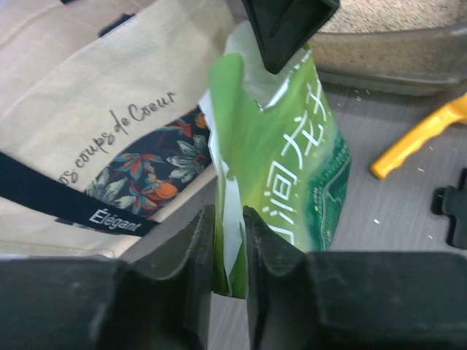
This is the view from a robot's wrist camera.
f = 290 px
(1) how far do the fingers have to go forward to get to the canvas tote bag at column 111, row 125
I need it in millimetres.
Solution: 150 mm.
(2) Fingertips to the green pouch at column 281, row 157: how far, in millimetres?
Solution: 82 mm.
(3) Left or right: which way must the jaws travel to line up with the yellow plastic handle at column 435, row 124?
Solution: Right.
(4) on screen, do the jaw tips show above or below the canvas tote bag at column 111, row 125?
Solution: Below.
